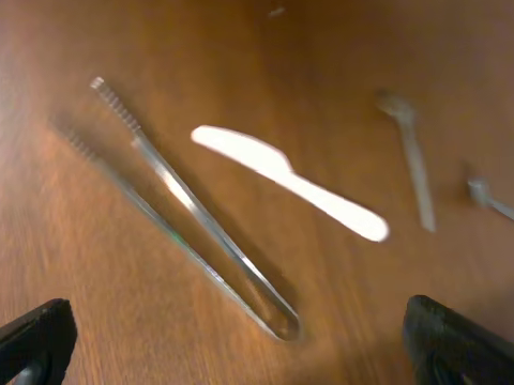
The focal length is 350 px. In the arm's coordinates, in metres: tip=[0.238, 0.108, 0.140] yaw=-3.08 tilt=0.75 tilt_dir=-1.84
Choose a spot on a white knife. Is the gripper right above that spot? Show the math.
White knife: at (289, 182)
Spot straight below the gripper: (175, 293)
Gap right in the image ≈ 0.086 m
Gap up in the image ≈ 0.086 m
Image right, in the arm's axes = (cos(yaw), sin(yaw)) = (cos(-3.08), sin(-3.08)) = (-0.998, -0.062)
Image up, in the arm's axes = (-sin(yaw), cos(yaw)) = (0.062, -0.998)
Move = gap right * image right + gap up * image up = 0.086 * (-0.998, -0.062) + 0.086 * (0.062, -0.998) = (-0.080, -0.091) m
New position = tip + move = (0.238, 0.108) + (-0.080, -0.091) = (0.158, 0.017) m
Length of the move = sqrt((-0.080)^2 + (-0.091)^2) = 0.121 m
Lined up (within 0.02 m)? 0.121 >= 0.02, so no
